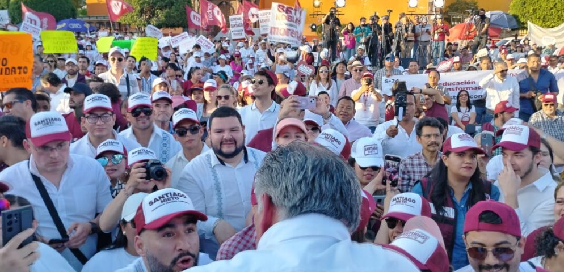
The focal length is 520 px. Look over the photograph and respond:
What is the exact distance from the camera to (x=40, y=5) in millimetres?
42631

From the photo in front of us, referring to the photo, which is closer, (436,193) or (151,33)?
(436,193)

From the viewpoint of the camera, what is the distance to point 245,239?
99.5 inches

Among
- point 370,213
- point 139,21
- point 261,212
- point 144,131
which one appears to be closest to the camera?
point 261,212

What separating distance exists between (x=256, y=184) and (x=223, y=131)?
214 cm

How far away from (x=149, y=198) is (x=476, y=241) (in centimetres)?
165

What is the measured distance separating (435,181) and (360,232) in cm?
133

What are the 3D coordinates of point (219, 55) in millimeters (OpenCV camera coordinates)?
(-2366, -3053, 19528)

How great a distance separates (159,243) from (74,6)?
50.2 meters

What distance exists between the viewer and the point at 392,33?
19.6m

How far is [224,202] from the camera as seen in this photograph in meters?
3.69

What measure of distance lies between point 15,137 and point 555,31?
932 inches

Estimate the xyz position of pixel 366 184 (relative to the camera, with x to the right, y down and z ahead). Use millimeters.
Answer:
(665, 382, 4083)

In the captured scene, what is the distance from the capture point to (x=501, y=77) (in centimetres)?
879

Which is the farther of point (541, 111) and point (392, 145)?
point (541, 111)

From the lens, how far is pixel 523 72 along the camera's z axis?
31.8 feet

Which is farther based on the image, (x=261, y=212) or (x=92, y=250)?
(x=92, y=250)

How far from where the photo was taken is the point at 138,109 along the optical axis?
5.02 m

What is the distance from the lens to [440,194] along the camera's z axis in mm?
3703

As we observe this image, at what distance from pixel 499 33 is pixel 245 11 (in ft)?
65.6

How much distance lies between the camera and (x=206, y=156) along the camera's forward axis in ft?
12.5

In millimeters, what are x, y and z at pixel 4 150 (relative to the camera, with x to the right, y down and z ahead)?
(-2107, 110, 3943)

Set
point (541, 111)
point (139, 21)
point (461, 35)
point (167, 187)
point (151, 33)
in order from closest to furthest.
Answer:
point (167, 187), point (541, 111), point (151, 33), point (461, 35), point (139, 21)
